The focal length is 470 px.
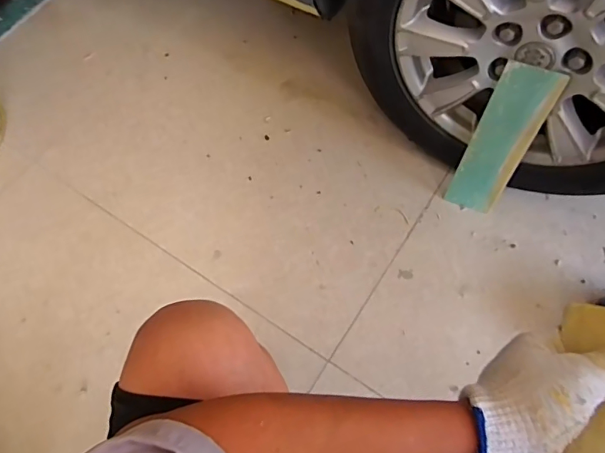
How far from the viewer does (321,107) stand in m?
1.151

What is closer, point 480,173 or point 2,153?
point 480,173

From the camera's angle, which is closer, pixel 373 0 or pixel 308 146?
pixel 373 0

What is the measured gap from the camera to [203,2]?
49.69 inches

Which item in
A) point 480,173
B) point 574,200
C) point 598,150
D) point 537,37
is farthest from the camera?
point 574,200

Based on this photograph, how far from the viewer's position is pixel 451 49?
2.708 feet

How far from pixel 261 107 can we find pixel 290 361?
612 mm

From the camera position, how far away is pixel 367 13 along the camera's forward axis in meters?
0.825

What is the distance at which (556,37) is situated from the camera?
725 mm

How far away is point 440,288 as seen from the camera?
0.955 metres

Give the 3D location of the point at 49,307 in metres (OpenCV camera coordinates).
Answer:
(-0.503, 0.161, 0.923)

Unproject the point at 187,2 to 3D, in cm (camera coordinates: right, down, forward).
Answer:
(-30.8, -60.3, 126.6)

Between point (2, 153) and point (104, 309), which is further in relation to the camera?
point (2, 153)

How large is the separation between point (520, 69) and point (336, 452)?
2.320 feet

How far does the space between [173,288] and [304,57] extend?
2.184ft

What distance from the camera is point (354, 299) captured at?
3.058 ft

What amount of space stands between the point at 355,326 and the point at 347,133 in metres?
0.462

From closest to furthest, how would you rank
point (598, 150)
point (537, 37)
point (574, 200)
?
point (537, 37) → point (598, 150) → point (574, 200)

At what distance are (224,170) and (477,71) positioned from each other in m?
0.555

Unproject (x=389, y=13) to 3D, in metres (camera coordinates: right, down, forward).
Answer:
(0.149, -0.364, 0.809)

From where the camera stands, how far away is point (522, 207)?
1008 millimetres

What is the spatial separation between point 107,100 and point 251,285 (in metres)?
0.591

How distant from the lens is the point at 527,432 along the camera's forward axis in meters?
0.317
